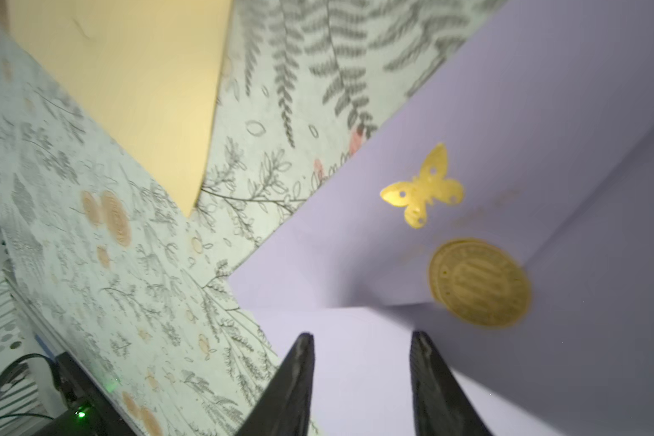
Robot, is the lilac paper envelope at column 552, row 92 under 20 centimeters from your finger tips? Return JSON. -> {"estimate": true}
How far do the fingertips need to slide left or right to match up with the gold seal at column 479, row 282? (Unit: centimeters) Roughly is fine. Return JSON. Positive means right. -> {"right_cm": 3}
